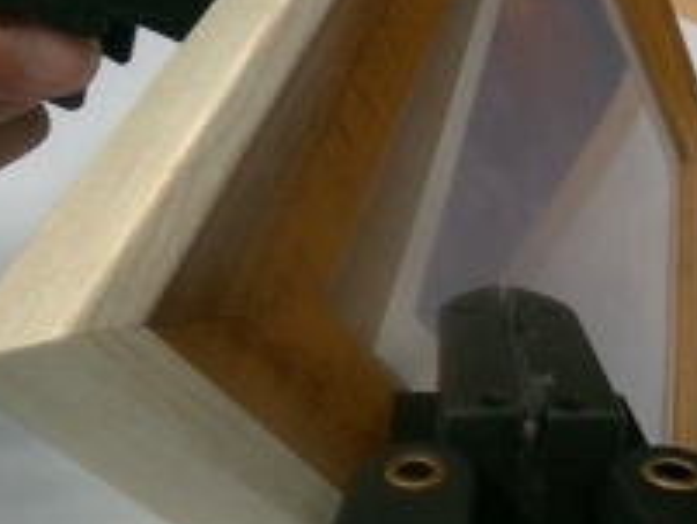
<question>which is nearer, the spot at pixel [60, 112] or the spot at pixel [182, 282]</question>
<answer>the spot at pixel [182, 282]</answer>
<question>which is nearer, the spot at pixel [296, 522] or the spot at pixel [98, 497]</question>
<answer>the spot at pixel [296, 522]</answer>
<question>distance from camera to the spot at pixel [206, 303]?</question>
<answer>7.4 centimetres</answer>
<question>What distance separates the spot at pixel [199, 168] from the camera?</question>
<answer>7.4 centimetres</answer>
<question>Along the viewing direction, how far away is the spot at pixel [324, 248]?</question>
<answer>8.8 centimetres</answer>
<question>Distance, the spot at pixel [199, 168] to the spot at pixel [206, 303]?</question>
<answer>1.3 centimetres</answer>
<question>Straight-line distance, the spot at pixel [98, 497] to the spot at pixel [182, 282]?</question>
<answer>22.5 centimetres</answer>
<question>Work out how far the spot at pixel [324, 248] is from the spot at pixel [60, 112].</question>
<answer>40.8 centimetres</answer>
